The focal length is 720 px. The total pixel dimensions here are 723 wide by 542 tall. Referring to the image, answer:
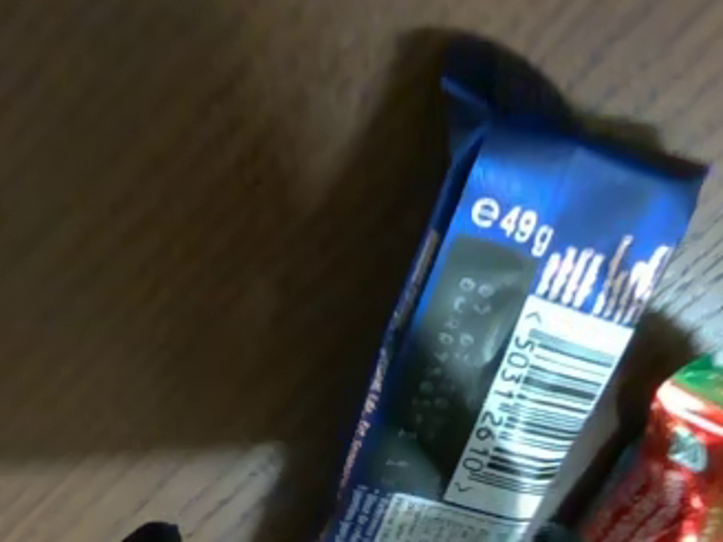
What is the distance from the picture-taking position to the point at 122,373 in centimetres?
11.0

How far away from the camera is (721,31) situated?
0.103m

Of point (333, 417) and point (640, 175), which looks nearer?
point (640, 175)

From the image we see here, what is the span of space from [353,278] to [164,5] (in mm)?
46

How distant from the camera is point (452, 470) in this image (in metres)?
0.095

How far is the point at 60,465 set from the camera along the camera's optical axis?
11.3 centimetres

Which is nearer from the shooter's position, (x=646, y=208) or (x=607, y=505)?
(x=646, y=208)

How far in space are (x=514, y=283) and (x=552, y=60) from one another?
0.035 meters

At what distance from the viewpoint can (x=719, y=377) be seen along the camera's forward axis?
106 millimetres

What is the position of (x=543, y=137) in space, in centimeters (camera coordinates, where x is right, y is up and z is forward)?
(2.1, 1.6, 8.6)

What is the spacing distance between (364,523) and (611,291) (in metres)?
0.045

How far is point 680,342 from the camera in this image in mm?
113

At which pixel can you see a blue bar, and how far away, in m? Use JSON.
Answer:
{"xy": [508, 388], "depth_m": 0.093}

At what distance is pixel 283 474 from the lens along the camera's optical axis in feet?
0.379

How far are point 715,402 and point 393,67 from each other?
0.220 ft

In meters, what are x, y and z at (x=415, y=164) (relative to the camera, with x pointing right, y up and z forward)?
(0.008, 0.015, 0.105)

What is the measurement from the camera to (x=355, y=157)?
0.104m
